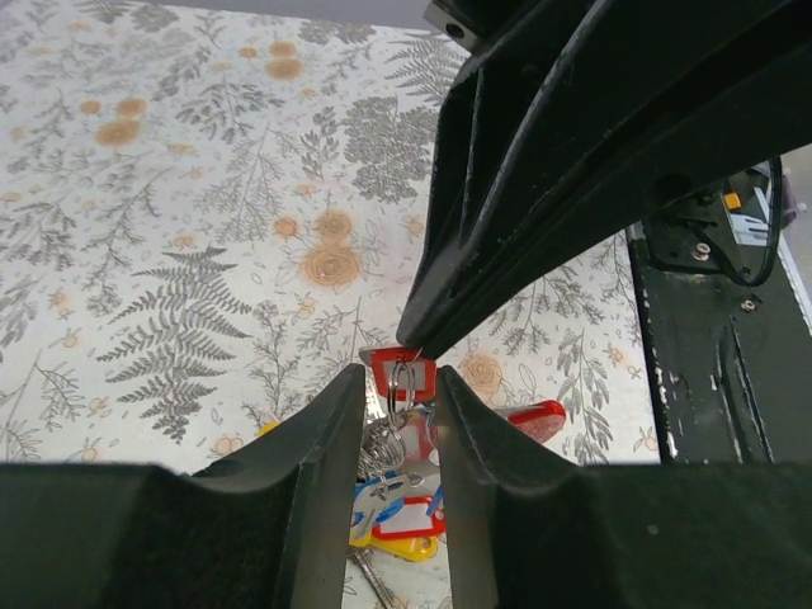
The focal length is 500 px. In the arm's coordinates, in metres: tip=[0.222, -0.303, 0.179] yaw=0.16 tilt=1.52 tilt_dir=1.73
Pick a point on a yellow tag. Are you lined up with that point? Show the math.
Yellow tag: at (419, 548)
Spot straight below the gripper: (396, 397)
Gap right in the picture ≈ 0.015 m
Gap up in the picture ≈ -0.017 m
Picture right, in the arm's axes = (cos(yaw), sin(yaw)) = (cos(0.16), sin(0.16)) = (0.987, 0.159)
Picture up, in the arm's axes = (-sin(yaw), cos(yaw)) = (-0.159, 0.987)
Move = gap right * picture right + gap up * picture up = 0.015 * (0.987, 0.159) + (-0.017) * (-0.159, 0.987) = (0.018, -0.014) m
Target = tip + move = (0.222, -0.303) + (0.018, -0.014) = (0.240, -0.317) m
Distance to move = sqrt(0.018^2 + (-0.014)^2) = 0.023 m
Lined up (within 0.02 m)? 0.023 >= 0.02, so no
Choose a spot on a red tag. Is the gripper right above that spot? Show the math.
Red tag: at (396, 355)
Spot straight below the gripper: (396, 397)
Gap right in the picture ≈ -0.001 m
Gap up in the picture ≈ 0.009 m
Picture right, in the arm's axes = (cos(yaw), sin(yaw)) = (cos(0.16), sin(0.16)) = (0.987, 0.159)
Picture up, in the arm's axes = (-sin(yaw), cos(yaw)) = (-0.159, 0.987)
Move = gap right * picture right + gap up * picture up = -0.001 * (0.987, 0.159) + 0.009 * (-0.159, 0.987) = (-0.002, 0.009) m
Target = tip + move = (0.222, -0.303) + (-0.002, 0.009) = (0.220, -0.294) m
Distance to move = sqrt((-0.002)^2 + 0.009^2) = 0.009 m
Lined up (within 0.02 m)? 0.009 < 0.02, so yes
